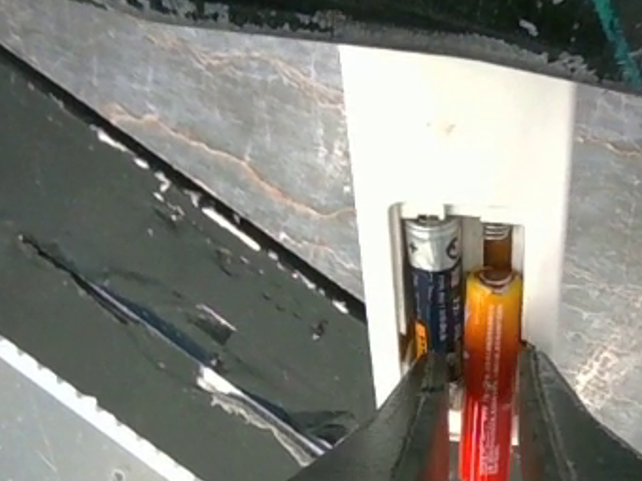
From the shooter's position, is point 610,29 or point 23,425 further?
point 23,425

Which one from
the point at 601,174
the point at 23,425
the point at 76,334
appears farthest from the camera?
the point at 23,425

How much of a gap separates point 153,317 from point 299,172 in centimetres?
9.5

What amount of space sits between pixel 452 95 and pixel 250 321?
232 millimetres

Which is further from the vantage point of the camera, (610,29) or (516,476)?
(516,476)

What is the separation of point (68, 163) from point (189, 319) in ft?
0.256

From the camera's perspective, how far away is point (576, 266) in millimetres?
275

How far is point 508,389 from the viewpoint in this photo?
14.6 cm

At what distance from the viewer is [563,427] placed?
0.098 m

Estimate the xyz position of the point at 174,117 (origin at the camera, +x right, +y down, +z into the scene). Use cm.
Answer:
(-5.2, -4.6, 32.7)

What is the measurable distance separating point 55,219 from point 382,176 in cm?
26.0

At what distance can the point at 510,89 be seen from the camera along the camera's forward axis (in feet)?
0.378

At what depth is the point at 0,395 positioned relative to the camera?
0.409 meters

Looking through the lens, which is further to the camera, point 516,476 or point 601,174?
point 516,476

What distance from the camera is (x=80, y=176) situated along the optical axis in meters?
0.353

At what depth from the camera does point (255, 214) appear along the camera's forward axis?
32.5cm

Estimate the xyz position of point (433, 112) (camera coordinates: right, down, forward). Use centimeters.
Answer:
(1.7, -1.9, 12.1)

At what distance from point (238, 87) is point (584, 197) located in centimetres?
13.2

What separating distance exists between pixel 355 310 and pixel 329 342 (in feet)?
0.061

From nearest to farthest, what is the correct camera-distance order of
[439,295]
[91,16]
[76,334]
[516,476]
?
1. [439,295]
2. [516,476]
3. [91,16]
4. [76,334]

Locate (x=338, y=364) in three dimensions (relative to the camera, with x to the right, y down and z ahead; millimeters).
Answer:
(9, 50, 328)

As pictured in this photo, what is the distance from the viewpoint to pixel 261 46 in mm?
302

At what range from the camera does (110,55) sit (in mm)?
331
